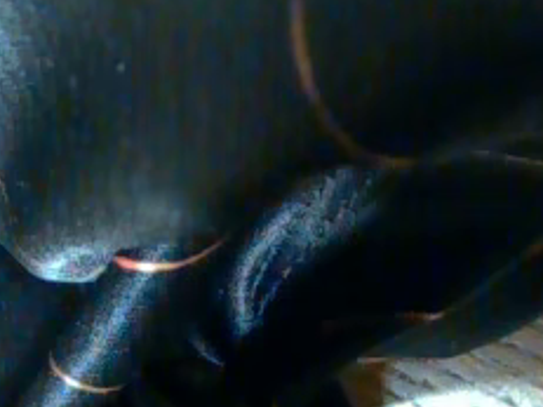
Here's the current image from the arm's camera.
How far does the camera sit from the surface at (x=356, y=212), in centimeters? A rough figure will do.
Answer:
8
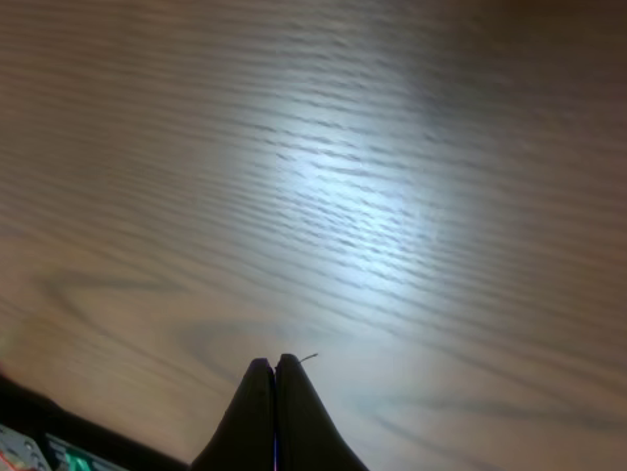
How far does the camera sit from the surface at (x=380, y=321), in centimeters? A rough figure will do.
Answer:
18
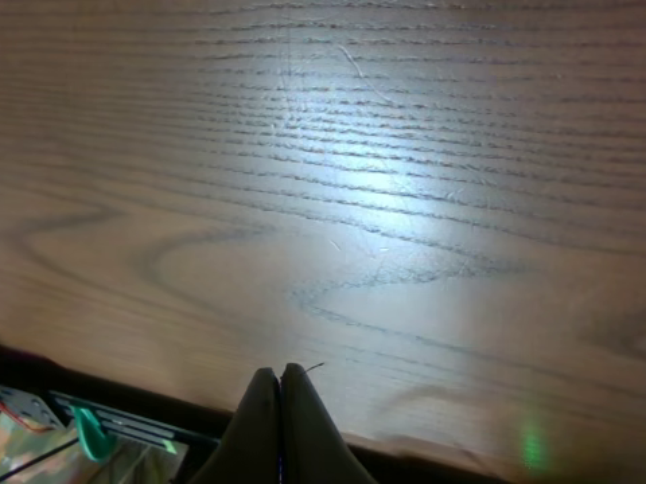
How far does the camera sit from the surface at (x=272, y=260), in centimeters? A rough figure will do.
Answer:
22
